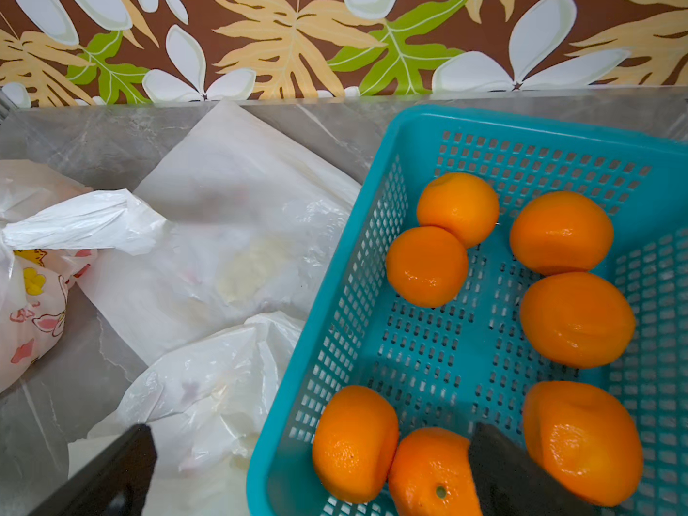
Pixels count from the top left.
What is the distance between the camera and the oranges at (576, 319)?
about 11.0 in
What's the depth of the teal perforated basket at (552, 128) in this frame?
about 11.8 in
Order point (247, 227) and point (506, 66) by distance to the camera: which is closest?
point (247, 227)
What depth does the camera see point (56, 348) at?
about 14.2 in
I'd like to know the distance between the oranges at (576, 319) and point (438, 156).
about 7.1 in
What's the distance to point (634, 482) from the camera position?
about 8.9 in
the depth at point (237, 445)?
about 10.5 in
